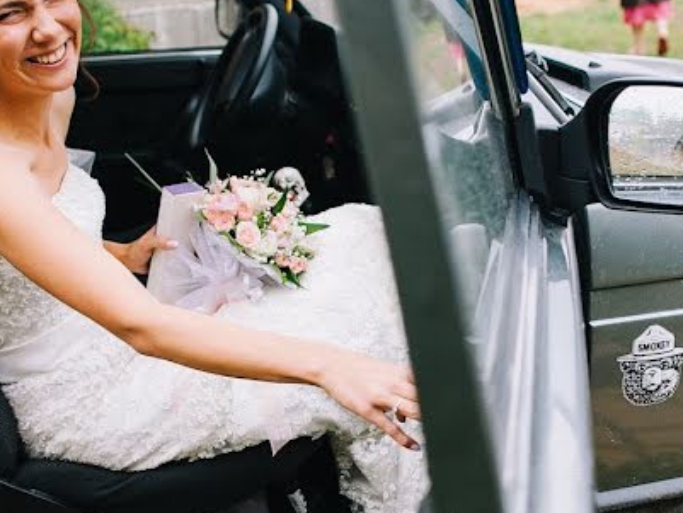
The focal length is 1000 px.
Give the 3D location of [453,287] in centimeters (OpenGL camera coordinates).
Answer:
(9, -2, -80)

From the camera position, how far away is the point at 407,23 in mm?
819

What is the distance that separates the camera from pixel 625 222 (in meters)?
1.78

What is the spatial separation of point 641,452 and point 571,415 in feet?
2.70

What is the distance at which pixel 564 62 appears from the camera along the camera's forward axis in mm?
2469

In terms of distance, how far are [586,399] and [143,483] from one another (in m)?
1.00

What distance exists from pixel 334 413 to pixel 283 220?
0.42 metres

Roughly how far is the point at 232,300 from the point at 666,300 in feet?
2.93

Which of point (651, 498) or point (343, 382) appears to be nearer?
point (343, 382)

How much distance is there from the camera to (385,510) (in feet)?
6.58

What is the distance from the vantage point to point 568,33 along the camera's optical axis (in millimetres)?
12467

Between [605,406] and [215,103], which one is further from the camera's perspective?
[215,103]

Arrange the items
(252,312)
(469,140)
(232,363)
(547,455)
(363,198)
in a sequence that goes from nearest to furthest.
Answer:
(547,455) < (469,140) < (232,363) < (252,312) < (363,198)

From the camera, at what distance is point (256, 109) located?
2.89 meters

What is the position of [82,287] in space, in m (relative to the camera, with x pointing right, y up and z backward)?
(-0.43, -0.05, -1.69)

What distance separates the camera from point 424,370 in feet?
2.65

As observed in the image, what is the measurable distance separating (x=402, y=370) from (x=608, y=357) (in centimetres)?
51

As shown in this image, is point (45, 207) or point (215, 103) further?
point (215, 103)

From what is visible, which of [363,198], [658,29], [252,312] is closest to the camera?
[252,312]

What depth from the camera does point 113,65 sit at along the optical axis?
11.9 feet

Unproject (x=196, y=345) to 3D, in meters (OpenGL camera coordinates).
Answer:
(-0.24, -0.15, -1.65)

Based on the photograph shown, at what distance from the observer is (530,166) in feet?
5.86

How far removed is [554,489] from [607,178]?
858 mm
